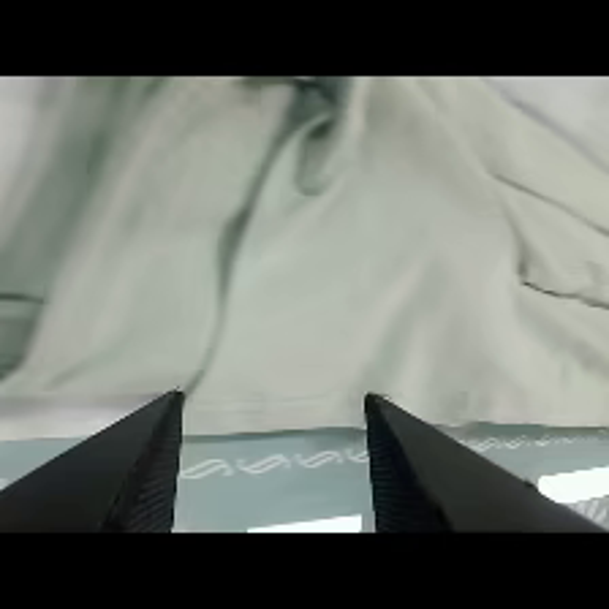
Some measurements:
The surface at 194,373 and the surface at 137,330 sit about 36mm from each other.
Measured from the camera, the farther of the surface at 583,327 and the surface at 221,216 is the surface at 583,327.
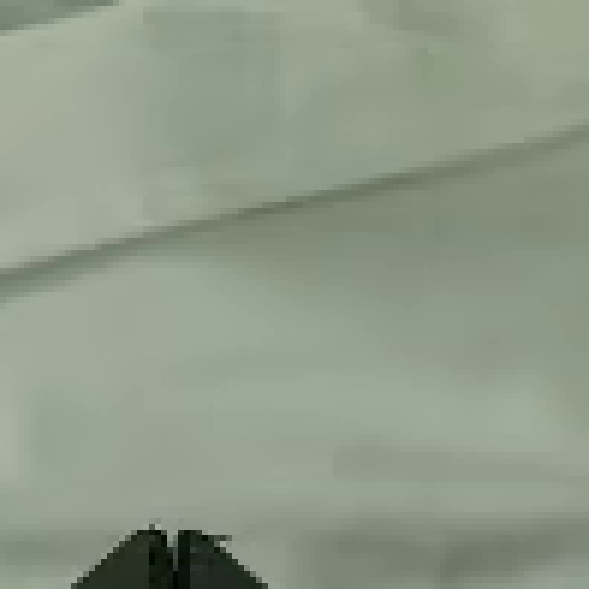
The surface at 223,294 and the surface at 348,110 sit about 57mm from each other.
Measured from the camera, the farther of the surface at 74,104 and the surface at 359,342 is the surface at 359,342.
